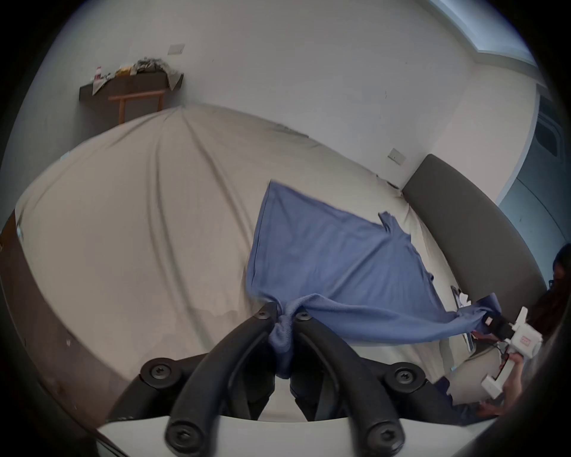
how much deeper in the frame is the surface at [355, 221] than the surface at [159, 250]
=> 29.1 centimeters
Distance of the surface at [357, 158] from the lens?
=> 129.5 centimeters
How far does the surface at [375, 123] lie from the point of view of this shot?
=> 107.3 centimeters
